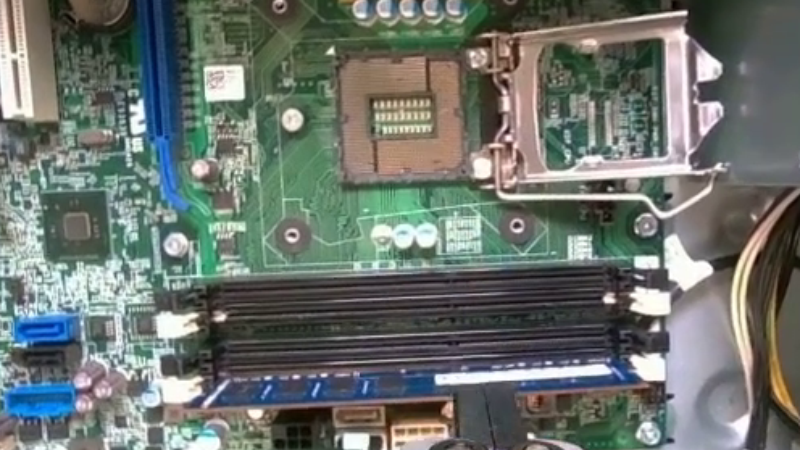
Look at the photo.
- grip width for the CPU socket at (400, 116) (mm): 39
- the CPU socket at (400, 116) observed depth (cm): 20.9
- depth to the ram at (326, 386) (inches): 7.8
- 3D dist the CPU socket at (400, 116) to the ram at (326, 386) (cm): 8.9
